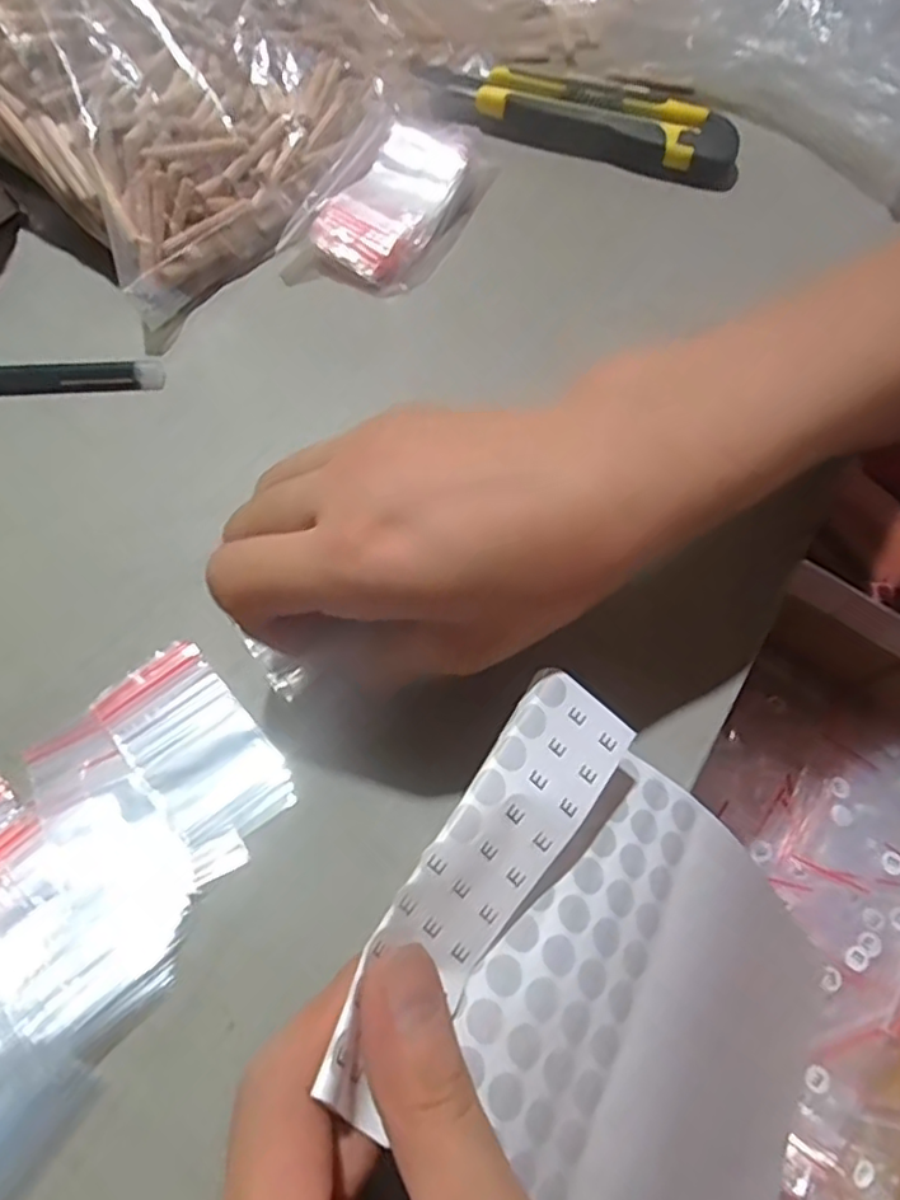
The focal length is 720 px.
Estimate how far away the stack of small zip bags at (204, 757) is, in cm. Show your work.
Opposite edges: (138, 668), (256, 830)
Real size parallel to the image plane ≈ 6.9 cm
Apparent size = √((256 - 138)² + (830 - 668)²) = 200 px
Depth = focal length × real size / apparent size = 720 × 6.9 / 200 = 24.8 cm
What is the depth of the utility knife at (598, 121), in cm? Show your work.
Opposite edges: (419, 75), (738, 149)
Real size parallel to the image plane ≈ 17.7 cm
Apparent size = √((738 - 419)² + (149 - 75)²) = 327 px
Depth = focal length × real size / apparent size = 720 × 17.7 / 327 = 39.0 cm
